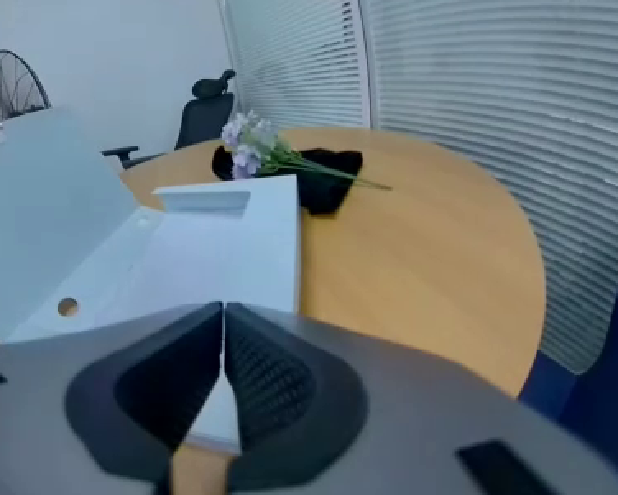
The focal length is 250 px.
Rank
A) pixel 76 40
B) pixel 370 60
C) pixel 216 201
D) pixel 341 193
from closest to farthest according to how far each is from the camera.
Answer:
pixel 216 201
pixel 341 193
pixel 370 60
pixel 76 40

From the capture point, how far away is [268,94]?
1.132 m

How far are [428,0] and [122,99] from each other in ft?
5.575

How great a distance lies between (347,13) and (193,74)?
1200 millimetres

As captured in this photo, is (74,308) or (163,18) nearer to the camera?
(74,308)

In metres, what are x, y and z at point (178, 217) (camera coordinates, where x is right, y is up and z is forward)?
(-0.206, 0.040, 0.357)

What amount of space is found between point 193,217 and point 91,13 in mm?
1777

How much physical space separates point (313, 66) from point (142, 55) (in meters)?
1.202

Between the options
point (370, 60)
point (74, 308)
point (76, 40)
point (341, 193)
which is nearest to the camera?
point (74, 308)

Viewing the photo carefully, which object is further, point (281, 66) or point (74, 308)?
point (281, 66)

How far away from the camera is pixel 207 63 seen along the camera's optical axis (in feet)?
4.040

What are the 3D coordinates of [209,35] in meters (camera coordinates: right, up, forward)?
(-0.575, 1.376, 1.132)

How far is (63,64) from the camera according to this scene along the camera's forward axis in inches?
29.10

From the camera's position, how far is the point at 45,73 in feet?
2.270

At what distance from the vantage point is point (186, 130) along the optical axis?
1.234 meters

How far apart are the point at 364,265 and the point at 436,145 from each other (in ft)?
1.517

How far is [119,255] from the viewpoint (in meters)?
0.284

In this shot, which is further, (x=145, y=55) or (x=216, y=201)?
(x=145, y=55)

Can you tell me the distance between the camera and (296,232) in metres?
0.251

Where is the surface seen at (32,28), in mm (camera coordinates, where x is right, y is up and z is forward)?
(-1643, 1278, 476)

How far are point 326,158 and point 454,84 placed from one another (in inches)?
15.08

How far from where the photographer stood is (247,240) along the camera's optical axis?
240 millimetres

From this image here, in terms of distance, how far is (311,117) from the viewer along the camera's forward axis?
966mm
